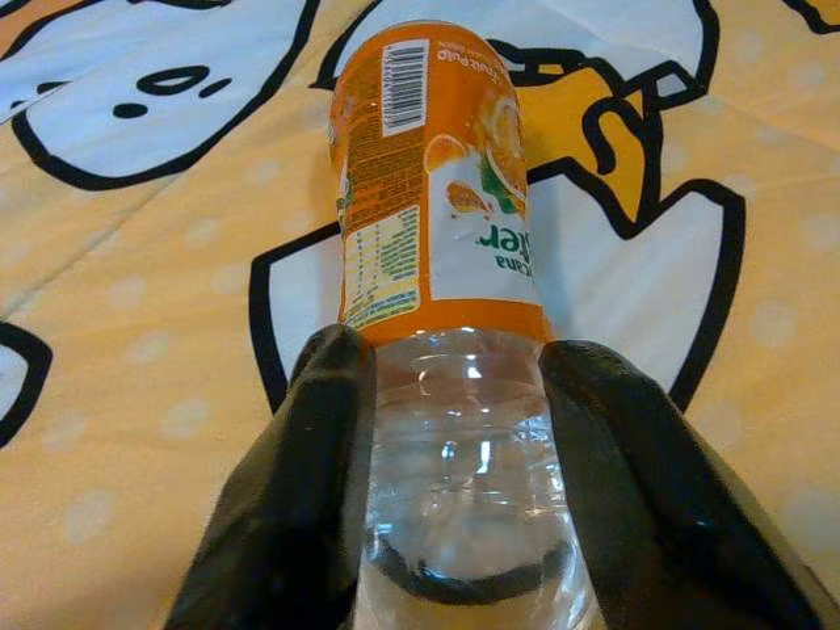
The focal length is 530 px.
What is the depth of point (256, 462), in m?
0.07
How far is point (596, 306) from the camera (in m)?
0.13
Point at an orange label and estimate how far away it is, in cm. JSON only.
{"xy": [427, 154], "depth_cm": 12.9}
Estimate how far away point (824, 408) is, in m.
0.11
